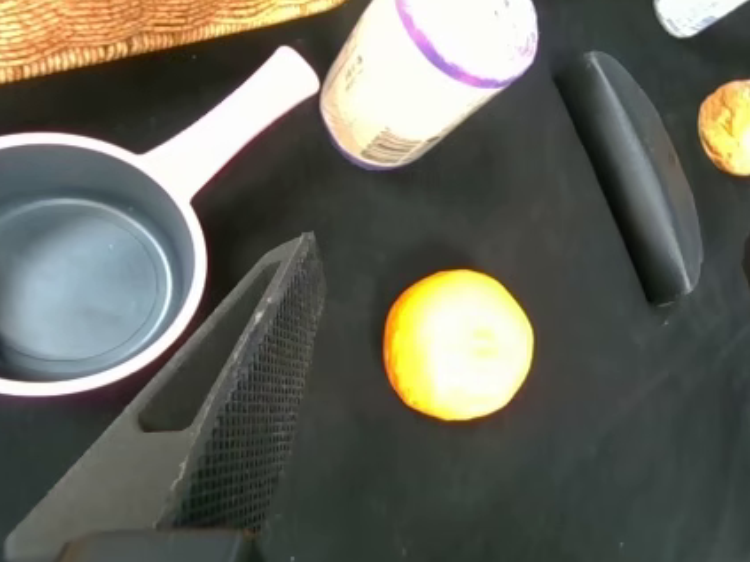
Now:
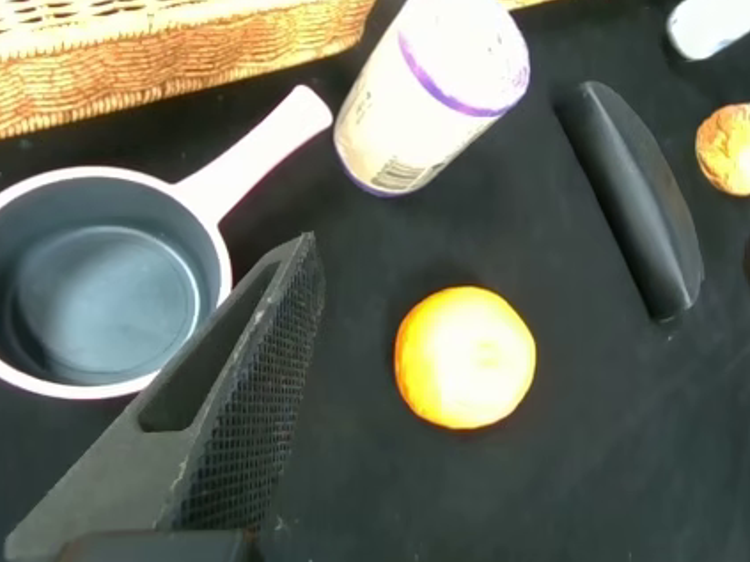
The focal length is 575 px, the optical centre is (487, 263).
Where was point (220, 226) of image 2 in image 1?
[194, 200]
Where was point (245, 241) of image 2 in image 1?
[221, 217]
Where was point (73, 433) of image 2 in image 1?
[39, 429]
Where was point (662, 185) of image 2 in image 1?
[665, 164]
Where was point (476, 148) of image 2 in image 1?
[473, 121]
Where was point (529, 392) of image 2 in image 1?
[525, 381]
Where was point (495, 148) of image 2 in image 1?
[494, 121]
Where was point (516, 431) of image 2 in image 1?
[511, 421]
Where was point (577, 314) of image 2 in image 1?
[574, 298]
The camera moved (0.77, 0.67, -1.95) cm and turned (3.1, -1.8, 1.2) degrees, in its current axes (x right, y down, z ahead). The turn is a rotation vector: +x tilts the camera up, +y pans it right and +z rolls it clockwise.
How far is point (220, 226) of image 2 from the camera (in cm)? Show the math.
In image 1: (194, 200)
Lens distortion: small
Without the rotation = (194, 200) rotated by (-3.1, 1.8, -1.2) degrees = (217, 238)
Shift in y = 238 - 226 = 12 px
Pixels from centre = 238 - 263 = -25 px
Depth = (focal length * move down - pixels from centre * move ahead) / shift = (575 * 0.67 - (-25) * (-1.95)) / 12 = (385.25 - 48.75) / 12 = 336.5 / 12 = 28.0 cm
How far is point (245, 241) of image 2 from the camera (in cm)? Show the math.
In image 1: (221, 217)
Lens distortion: small
Without the rotation = (221, 217) rotated by (-3.1, 1.8, -1.2) degrees = (243, 254)
Shift in y = 254 - 241 = 13 px
Pixels from centre = 254 - 263 = -9 px
Depth = (focal length * move down - pixels from centre * move ahead) / shift = (575 * 0.67 - (-9) * (-1.95)) / 13 = (385.25 - 17.55) / 13 = 367.7 / 13 = 28.3 cm
